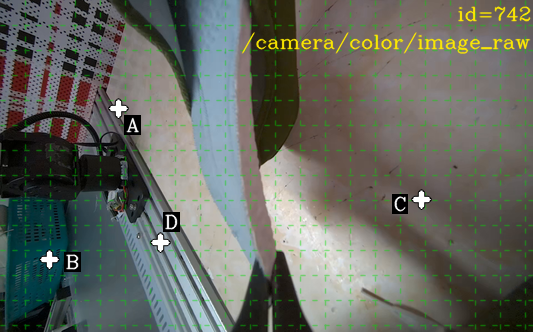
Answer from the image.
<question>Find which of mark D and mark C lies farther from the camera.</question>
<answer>mark D</answer>
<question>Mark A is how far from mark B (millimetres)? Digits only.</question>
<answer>470</answer>
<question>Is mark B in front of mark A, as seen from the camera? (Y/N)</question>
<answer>N</answer>
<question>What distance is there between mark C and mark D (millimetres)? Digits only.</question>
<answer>338</answer>
